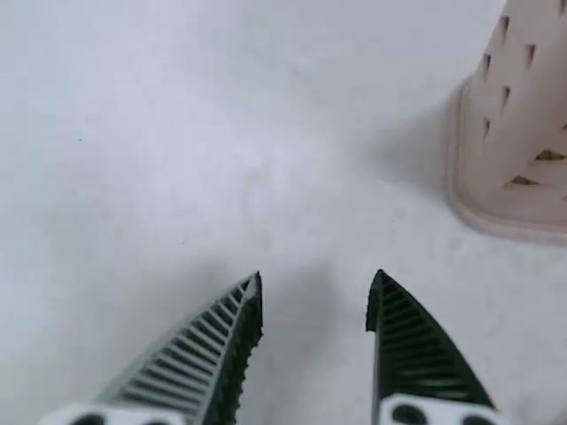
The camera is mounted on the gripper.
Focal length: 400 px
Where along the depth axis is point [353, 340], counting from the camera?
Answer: I'd estimate 14.7 centimetres.
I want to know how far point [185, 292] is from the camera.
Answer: About 16.5 centimetres from the camera.
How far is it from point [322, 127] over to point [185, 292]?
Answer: Close to 9.3 centimetres.
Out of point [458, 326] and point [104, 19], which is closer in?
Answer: Point [458, 326] is closer.
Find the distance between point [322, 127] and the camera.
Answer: Depth: 17.9 centimetres.
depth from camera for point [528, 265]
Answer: The camera is 14.8 centimetres from point [528, 265].
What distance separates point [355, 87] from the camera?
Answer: Maybe 18.2 centimetres.
